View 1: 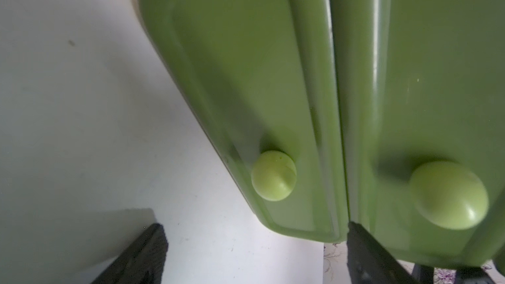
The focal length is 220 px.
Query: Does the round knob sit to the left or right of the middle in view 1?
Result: right
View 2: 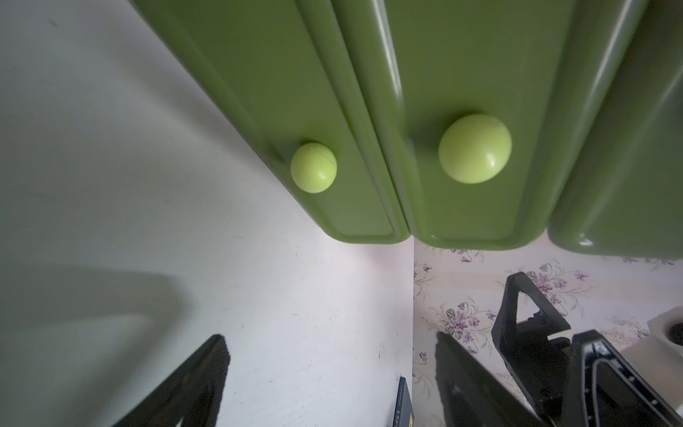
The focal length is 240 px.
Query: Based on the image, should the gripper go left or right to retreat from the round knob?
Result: left
